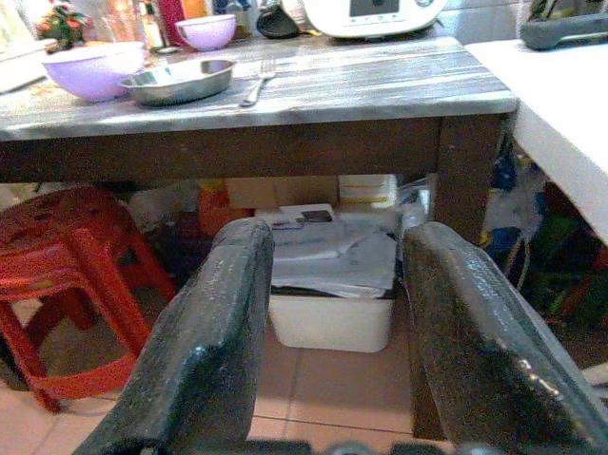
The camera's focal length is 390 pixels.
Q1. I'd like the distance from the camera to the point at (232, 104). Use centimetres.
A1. Seen from the camera, the point at (232, 104) lies at a depth of 45.8 cm.

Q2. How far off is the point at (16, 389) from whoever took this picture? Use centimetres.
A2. As far as I can tell, the point at (16, 389) is 102.8 cm from the camera.

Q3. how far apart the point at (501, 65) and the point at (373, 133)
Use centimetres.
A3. Measured in 3D, the distance from the point at (501, 65) to the point at (373, 133) is 20.6 cm.

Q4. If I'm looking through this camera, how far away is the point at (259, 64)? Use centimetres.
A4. The point at (259, 64) has a depth from the camera of 65.9 cm.

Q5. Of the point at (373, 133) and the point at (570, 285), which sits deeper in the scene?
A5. In terms of distance to the camera, between the point at (373, 133) and the point at (570, 285) the larger belongs to the point at (570, 285).

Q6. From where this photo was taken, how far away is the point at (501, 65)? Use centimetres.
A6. The point at (501, 65) lies at roughly 47.9 cm from the camera.

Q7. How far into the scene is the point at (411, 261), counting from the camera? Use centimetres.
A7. The point at (411, 261) is at a depth of 9.6 cm.

